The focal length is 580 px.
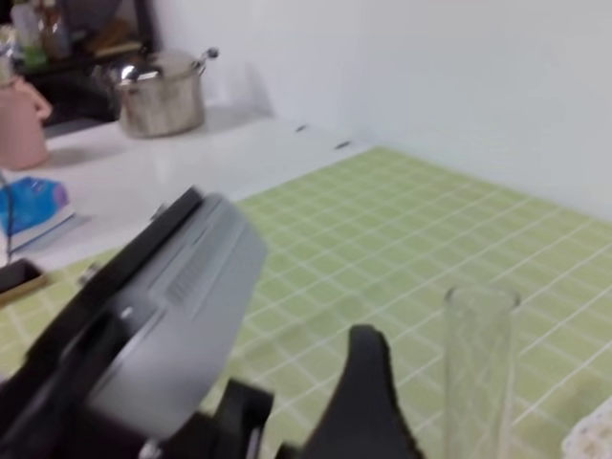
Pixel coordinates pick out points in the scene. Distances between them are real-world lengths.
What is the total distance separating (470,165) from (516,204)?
12.3 cm

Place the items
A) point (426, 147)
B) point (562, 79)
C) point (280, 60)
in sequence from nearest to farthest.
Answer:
point (562, 79) → point (426, 147) → point (280, 60)

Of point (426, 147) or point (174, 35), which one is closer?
point (426, 147)

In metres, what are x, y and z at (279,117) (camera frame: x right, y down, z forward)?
(-0.036, -0.291, 1.318)

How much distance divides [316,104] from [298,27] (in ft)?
0.498

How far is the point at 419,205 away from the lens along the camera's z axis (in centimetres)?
84.7

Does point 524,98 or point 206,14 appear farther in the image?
point 206,14

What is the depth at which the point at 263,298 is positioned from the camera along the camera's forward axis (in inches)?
26.46

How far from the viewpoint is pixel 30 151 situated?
1.179m

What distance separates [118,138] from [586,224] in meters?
0.959

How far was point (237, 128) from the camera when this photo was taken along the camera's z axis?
1.277m

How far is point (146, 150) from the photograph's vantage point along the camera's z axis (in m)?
1.200

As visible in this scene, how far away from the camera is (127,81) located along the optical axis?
122.6cm

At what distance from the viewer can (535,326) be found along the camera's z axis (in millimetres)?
585

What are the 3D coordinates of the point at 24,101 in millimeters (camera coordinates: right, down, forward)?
(-533, -282, 1151)

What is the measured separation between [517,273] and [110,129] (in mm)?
1012

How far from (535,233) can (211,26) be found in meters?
0.998

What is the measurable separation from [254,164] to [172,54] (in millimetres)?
405

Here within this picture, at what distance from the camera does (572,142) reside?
765 millimetres

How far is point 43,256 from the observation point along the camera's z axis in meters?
0.822

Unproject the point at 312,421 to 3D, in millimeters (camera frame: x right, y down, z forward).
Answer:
(14, 151, 501)

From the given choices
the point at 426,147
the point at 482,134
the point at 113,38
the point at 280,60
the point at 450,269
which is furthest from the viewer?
the point at 113,38

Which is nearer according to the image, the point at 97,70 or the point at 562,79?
the point at 562,79
